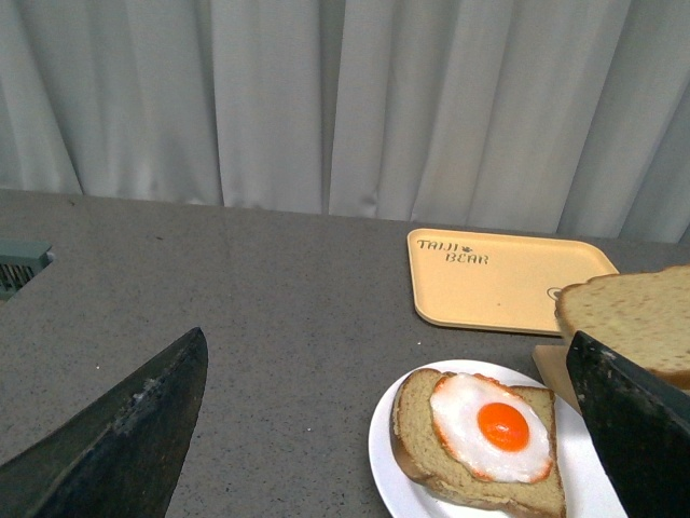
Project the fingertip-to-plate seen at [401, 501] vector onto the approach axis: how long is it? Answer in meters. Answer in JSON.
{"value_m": 0.108}
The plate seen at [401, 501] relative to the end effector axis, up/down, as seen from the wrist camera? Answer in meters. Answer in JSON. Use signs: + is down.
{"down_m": 0.242}
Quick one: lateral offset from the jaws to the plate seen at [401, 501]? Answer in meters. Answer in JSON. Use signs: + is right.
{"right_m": 0.032}
